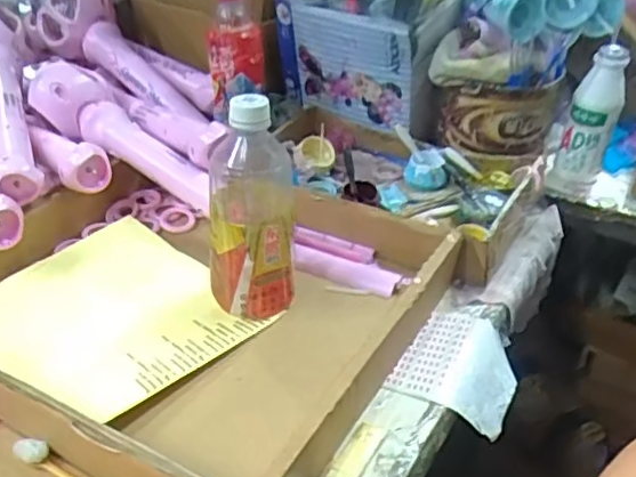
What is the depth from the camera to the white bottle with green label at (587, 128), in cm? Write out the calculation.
Edges: (620, 44), (563, 193)
Actual size parallel to the image plane ≈ 17.4 cm
Size in pixels = sqrt((620 - 563)^2 + (193 - 44)^2) = 160 px
Focal length ≈ 670 px
Depth = focal length * actual size / size in pixels = 670 * 17.4 / 160 = 72.9 cm
